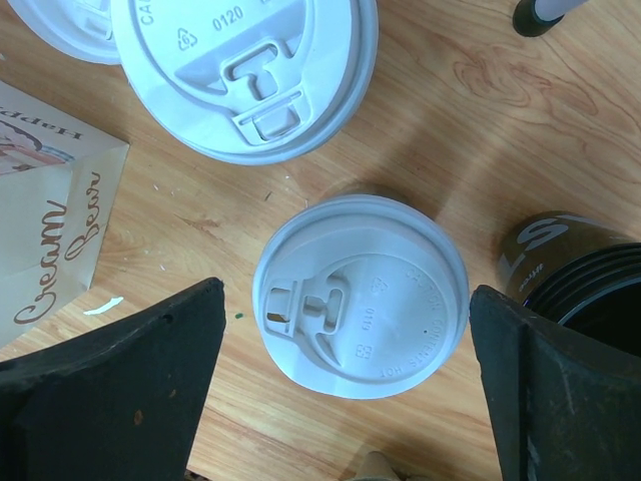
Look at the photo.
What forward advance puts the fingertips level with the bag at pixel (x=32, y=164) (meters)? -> Roughly 0.061 m.
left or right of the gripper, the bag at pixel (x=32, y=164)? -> Left!
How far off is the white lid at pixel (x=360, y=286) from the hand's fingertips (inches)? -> roughly 0.7 in
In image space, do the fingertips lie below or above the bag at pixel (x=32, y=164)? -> Below.
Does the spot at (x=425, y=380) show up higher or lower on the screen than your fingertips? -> Lower.
